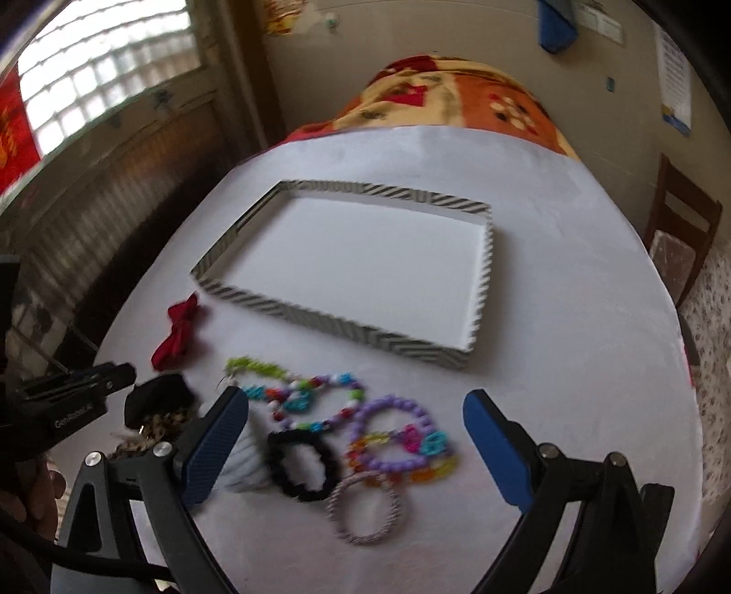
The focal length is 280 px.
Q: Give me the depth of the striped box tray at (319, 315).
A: ~0.246 meters
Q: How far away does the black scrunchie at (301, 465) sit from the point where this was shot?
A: ~0.199 meters
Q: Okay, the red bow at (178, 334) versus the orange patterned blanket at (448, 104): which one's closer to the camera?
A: the red bow
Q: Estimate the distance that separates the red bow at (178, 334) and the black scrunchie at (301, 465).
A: ~0.191 meters
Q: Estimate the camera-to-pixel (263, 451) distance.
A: ~0.183 meters
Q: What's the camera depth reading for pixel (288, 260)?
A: ~0.344 meters
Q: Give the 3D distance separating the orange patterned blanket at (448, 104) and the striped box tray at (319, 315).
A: ~0.525 meters
